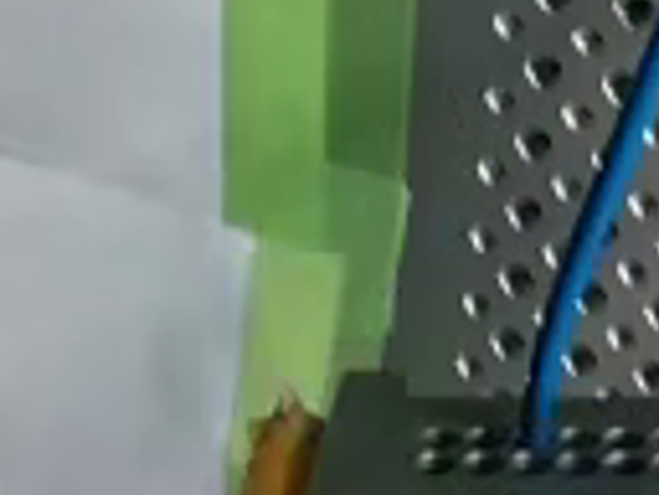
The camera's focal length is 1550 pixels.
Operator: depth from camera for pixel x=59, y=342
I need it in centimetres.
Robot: Approximately 47.5 centimetres.
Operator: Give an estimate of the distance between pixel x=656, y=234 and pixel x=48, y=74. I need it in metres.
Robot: Approximately 0.167 metres.
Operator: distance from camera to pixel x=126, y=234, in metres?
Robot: Approximately 0.444 metres.
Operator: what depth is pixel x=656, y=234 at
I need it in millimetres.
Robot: Approximately 383 millimetres.
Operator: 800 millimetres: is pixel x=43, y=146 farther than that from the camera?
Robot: Nope.
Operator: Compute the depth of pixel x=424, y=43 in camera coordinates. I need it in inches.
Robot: Approximately 15.1 inches.
